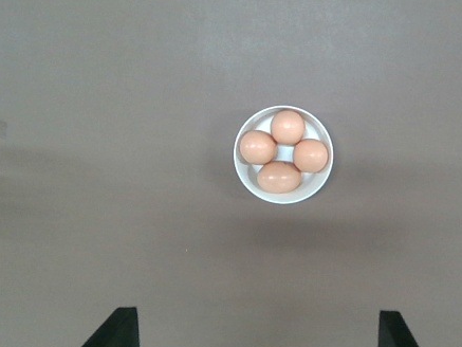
remaining stroke from the gripper tips to the egg at 278,178 = 33.4 cm
the bowl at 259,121 left or right of hand = Left
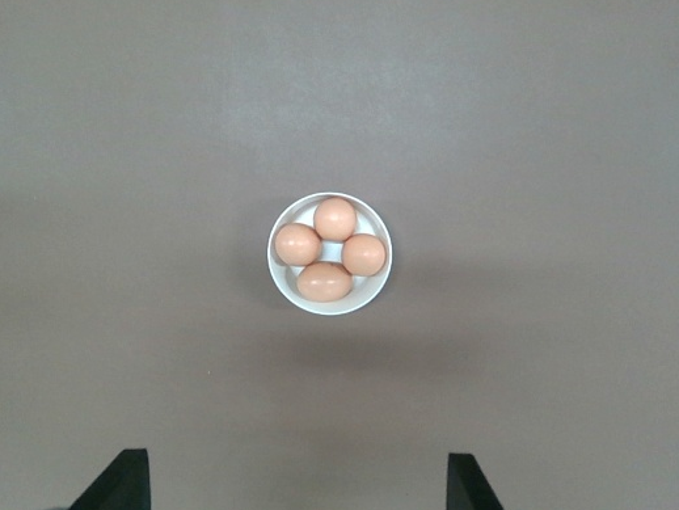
remaining stroke from the gripper tips to the bowl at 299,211 = 34.9 cm
the bowl left or right of hand = Left
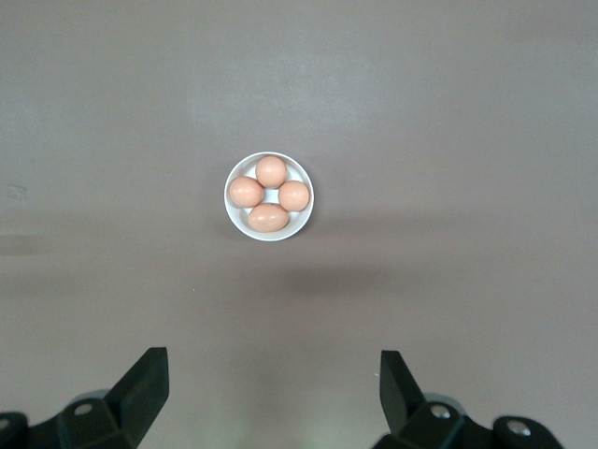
remaining stroke from the gripper tips to the bowl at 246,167 = 34.7 cm
the egg at 268,217 left or right of hand = Left
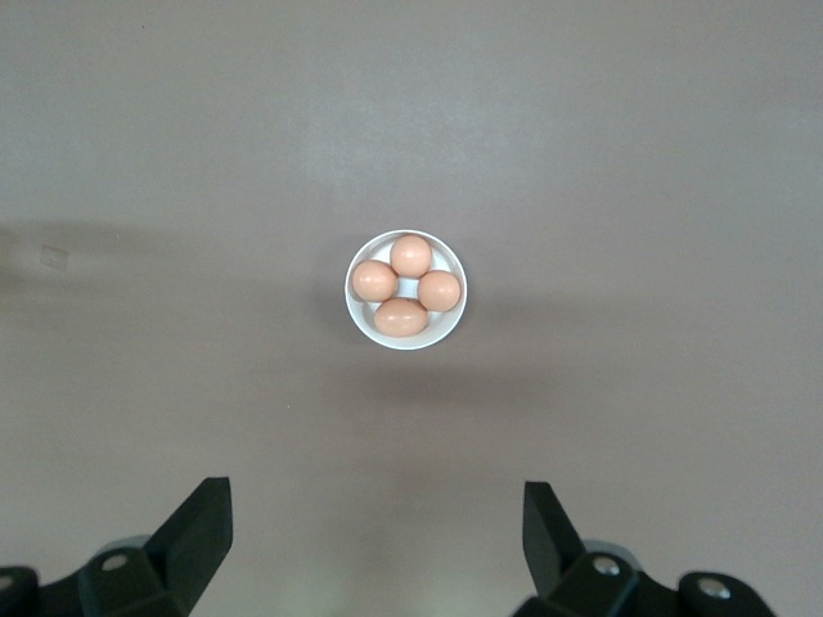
remaining stroke from the gripper tips to the egg at 401,318 = 33.1 cm
the bowl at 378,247 left or right of hand = Left
